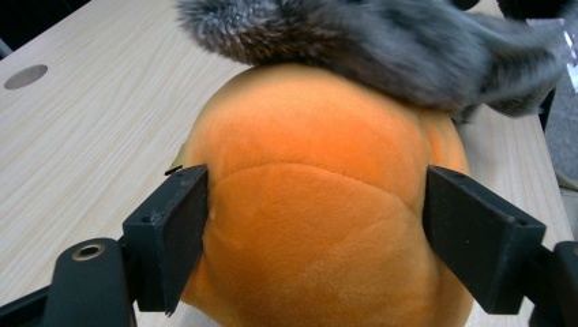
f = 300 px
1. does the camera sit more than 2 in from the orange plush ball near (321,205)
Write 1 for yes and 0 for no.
1
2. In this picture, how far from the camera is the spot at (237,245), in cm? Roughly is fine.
approx. 8 cm
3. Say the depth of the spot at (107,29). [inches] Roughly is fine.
approx. 16 in
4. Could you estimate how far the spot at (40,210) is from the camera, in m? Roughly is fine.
approx. 0.22 m
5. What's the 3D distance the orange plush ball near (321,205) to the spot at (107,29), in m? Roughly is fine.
approx. 0.46 m
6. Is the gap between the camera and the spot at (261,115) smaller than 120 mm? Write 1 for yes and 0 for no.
1
